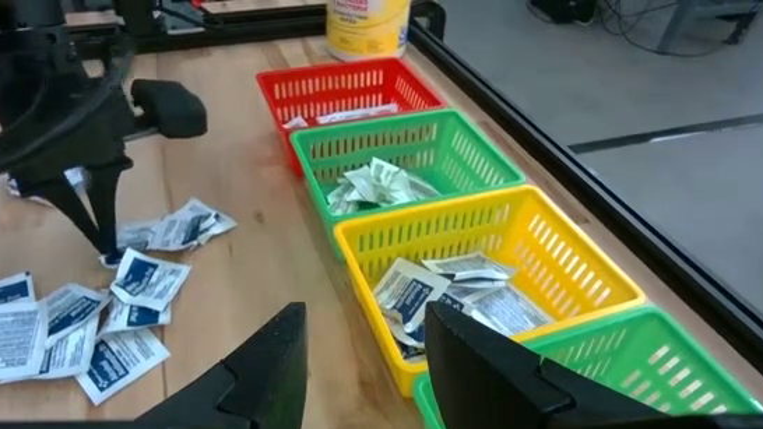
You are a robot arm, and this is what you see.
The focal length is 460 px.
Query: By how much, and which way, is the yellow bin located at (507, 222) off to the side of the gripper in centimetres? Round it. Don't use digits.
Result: Right twelve centimetres
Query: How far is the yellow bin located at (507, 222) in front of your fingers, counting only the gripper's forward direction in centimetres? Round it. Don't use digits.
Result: Twenty-three centimetres
